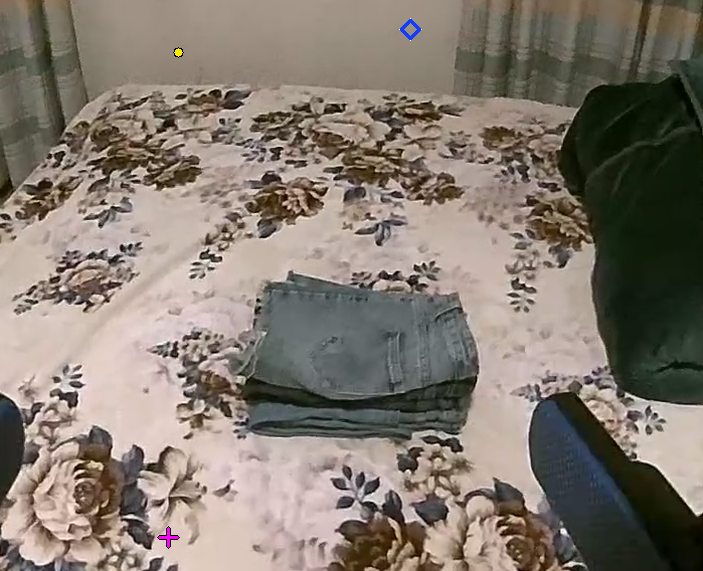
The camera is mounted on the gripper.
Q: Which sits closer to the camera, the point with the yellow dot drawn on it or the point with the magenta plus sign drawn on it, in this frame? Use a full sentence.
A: The point with the yellow dot drawn on it and the point with the magenta plus sign drawn on it differ in depth, and the closer of them is the point with the magenta plus sign drawn on it.
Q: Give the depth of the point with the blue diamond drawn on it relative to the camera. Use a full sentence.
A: The point with the blue diamond drawn on it lies at roughly 6 ft from the camera.
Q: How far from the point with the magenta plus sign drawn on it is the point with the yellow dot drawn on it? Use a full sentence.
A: Measured in 3D, the distance from the point with the yellow dot drawn on it to the point with the magenta plus sign drawn on it is 5 ft.
